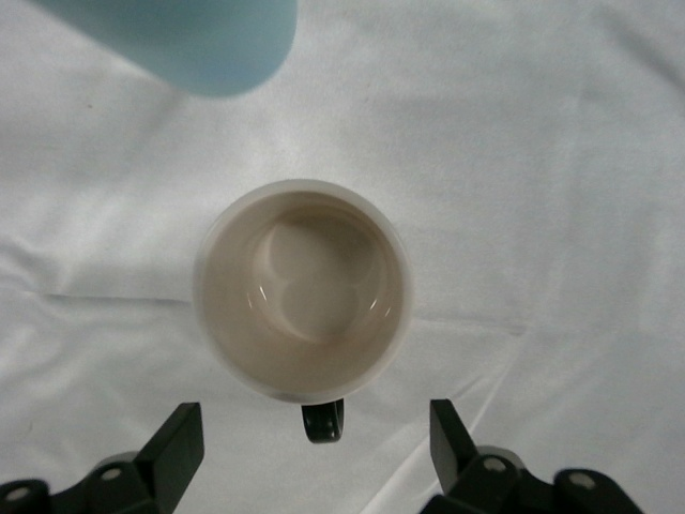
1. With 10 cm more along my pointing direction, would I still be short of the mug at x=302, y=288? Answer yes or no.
no
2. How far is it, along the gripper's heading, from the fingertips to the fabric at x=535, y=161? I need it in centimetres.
approx. 9.6 cm
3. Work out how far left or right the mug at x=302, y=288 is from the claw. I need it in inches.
0.5 in to the left
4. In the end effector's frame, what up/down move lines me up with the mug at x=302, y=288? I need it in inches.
1.3 in up
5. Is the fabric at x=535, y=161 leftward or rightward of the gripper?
right
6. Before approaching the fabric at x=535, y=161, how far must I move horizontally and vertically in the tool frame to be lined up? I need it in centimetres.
12.7 cm to the right and 10.8 cm up
